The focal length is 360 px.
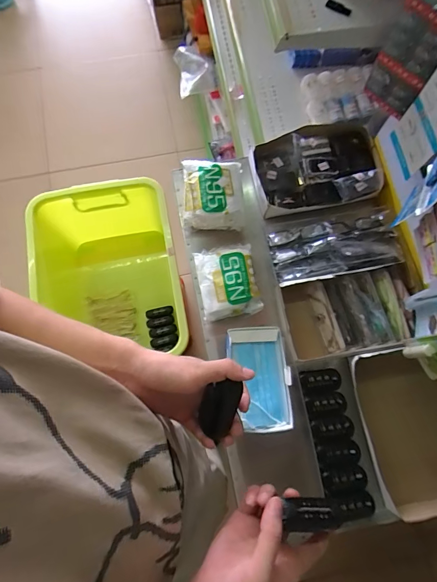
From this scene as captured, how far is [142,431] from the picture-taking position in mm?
361

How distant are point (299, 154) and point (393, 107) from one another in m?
0.210

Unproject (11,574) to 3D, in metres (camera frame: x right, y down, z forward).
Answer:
(-0.120, 0.165, 0.211)

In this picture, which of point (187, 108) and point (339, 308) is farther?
point (187, 108)

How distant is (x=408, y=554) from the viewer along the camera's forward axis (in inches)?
52.50

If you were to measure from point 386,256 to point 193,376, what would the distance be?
21.01 inches

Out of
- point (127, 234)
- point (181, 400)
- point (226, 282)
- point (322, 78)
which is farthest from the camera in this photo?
point (127, 234)

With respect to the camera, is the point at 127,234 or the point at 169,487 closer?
the point at 169,487

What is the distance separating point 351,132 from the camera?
85.5 cm

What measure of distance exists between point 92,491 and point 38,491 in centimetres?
5.1

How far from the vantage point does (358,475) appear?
0.664 m

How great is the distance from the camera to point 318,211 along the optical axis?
0.810m

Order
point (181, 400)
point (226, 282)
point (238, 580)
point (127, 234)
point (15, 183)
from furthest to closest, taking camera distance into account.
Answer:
1. point (15, 183)
2. point (127, 234)
3. point (226, 282)
4. point (181, 400)
5. point (238, 580)

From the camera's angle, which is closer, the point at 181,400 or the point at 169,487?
the point at 169,487

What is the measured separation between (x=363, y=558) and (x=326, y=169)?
1.406 metres

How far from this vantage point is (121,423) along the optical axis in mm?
346

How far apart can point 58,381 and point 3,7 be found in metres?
2.632

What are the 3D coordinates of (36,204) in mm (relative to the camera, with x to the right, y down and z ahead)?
(-499, -239, 998)

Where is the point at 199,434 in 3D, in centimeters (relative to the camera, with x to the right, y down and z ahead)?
(-2.3, 17.2, 43.4)

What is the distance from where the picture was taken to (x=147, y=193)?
1067 mm

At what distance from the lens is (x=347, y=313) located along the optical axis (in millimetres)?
737

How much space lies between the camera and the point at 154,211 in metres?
1.160

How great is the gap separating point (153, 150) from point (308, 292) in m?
1.624
